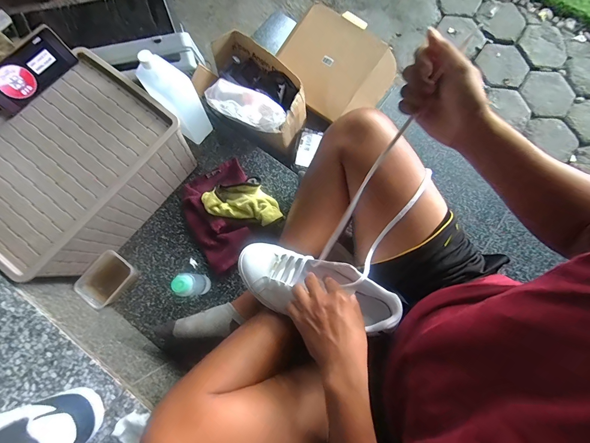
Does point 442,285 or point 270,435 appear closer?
point 270,435

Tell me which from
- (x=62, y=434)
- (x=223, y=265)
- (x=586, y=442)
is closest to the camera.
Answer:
(x=586, y=442)

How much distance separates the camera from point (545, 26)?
46.41 inches

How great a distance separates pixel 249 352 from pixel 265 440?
0.113 metres

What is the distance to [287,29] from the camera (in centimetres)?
100.1

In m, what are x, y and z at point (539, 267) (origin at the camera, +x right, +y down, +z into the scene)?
(0.697, 0.130, 0.825)

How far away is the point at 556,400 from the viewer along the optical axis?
0.714ft

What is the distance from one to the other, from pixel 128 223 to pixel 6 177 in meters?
0.212

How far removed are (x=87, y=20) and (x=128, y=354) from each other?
2.410ft

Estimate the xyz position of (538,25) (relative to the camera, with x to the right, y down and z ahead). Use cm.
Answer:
(99.3, -79.7, 118.1)

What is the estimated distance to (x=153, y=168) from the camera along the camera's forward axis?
580mm

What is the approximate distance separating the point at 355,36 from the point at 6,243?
926 millimetres

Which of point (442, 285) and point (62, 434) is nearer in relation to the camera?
point (62, 434)

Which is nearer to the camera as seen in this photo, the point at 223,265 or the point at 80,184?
the point at 80,184

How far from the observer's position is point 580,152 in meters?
1.086

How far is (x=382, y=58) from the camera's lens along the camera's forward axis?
0.817 m

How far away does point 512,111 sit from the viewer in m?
1.128

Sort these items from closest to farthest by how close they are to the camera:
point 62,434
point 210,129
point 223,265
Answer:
point 62,434 → point 223,265 → point 210,129

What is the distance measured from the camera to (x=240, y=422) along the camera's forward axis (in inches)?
15.27

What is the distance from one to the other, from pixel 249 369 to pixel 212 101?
0.509 m

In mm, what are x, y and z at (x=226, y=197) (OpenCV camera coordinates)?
(-159, -56, 675)

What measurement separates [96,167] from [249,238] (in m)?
0.325

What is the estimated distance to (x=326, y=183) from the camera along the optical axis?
1.809 feet
